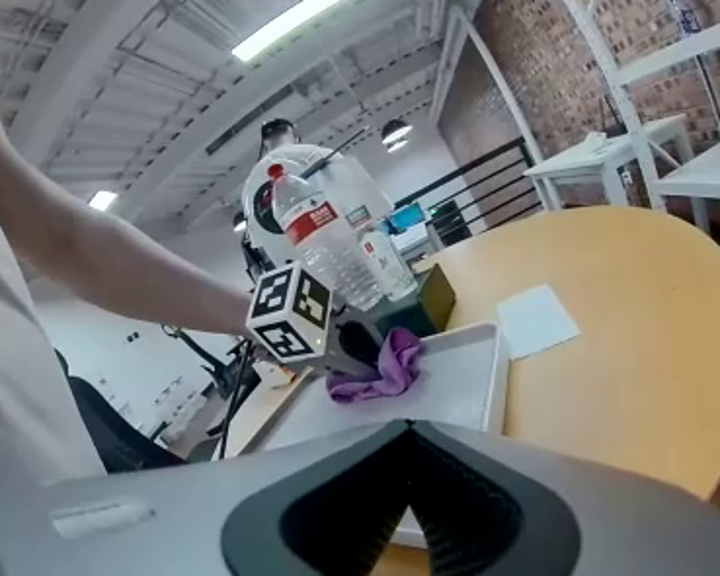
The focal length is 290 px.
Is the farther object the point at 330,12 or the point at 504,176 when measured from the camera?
the point at 504,176

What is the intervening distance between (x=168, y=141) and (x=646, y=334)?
4.210 metres

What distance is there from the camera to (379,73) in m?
3.668

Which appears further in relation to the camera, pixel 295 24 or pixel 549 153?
pixel 549 153

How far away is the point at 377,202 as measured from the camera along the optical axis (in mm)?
675

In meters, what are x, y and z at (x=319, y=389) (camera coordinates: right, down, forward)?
(-0.075, 0.179, 0.513)

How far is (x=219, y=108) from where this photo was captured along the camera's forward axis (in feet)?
9.372

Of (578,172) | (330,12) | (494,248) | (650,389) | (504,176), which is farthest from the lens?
(504,176)

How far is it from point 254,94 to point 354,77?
157.8 centimetres

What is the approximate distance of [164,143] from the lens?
3.040 metres

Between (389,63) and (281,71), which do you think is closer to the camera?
(281,71)

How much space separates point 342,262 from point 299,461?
1.567ft

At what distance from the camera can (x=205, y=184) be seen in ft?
14.596

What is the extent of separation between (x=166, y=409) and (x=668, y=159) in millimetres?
4924

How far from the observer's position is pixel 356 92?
3802mm

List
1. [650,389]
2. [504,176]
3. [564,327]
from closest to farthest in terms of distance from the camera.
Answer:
[650,389]
[564,327]
[504,176]

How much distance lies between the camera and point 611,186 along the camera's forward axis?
2.927ft

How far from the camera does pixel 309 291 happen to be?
31.3cm

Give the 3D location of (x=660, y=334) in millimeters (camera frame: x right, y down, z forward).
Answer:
(276, 47, 187)

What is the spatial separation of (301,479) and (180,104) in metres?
3.633

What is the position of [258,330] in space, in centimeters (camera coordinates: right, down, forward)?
(-10.7, 4.5, 30.7)

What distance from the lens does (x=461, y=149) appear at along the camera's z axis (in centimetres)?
447.3

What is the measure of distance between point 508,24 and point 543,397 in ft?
10.149
